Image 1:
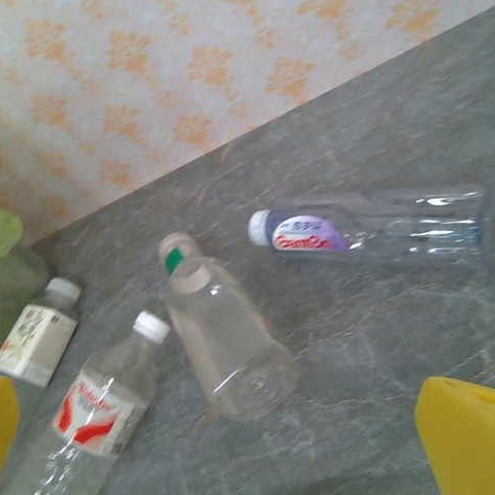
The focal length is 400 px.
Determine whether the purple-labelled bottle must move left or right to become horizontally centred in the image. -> Left
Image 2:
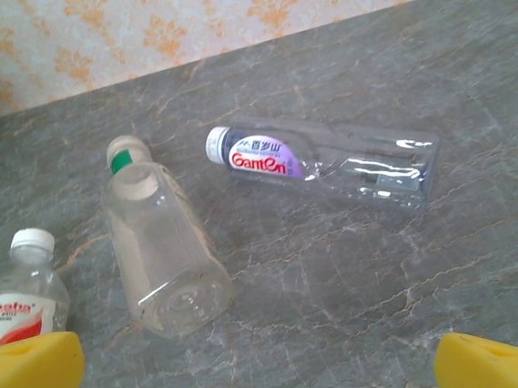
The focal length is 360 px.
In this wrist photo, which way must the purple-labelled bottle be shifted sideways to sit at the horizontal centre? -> Left
